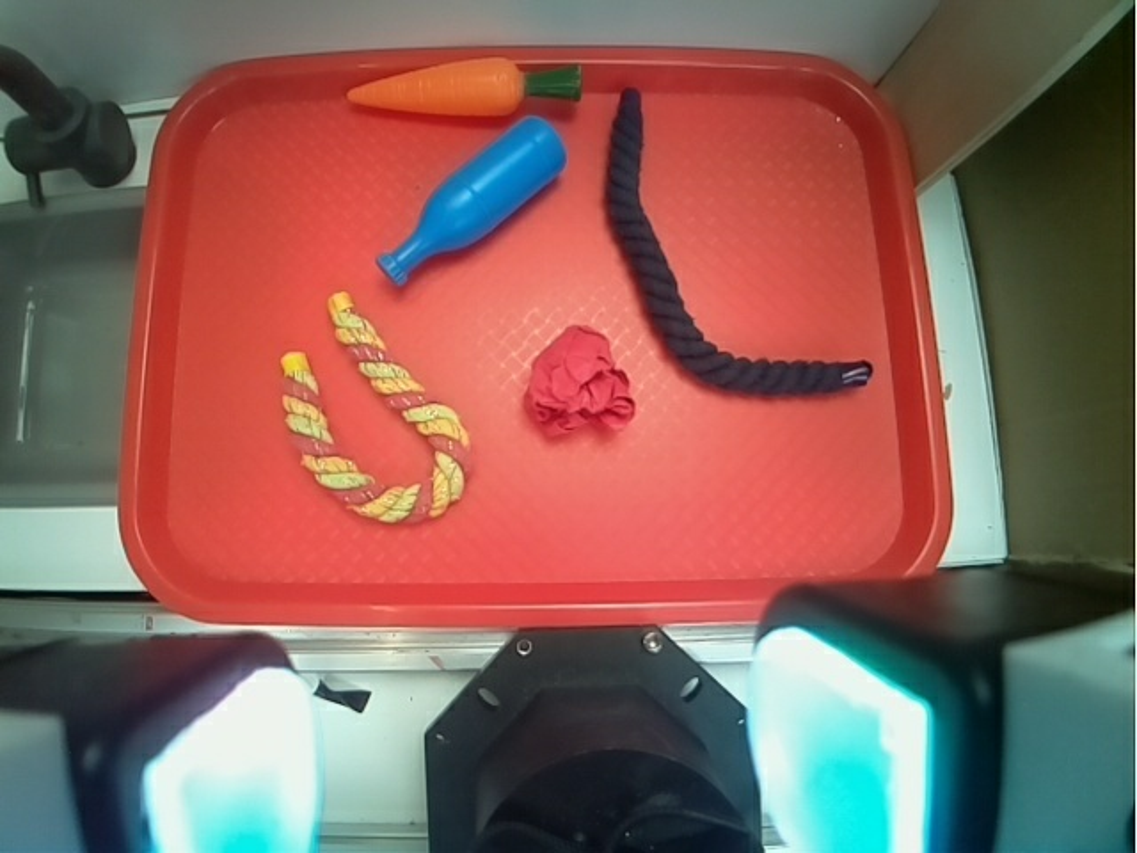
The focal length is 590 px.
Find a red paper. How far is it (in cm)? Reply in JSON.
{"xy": [581, 384], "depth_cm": 26.6}
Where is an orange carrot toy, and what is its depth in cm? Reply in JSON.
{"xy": [461, 86], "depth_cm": 29.7}
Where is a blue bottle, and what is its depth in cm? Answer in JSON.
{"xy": [471, 198], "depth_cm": 27.7}
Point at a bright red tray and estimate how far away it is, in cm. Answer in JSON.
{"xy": [800, 496], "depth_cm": 29.3}
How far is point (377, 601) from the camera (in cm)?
26.7
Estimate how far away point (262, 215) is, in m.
0.298
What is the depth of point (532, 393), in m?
0.270
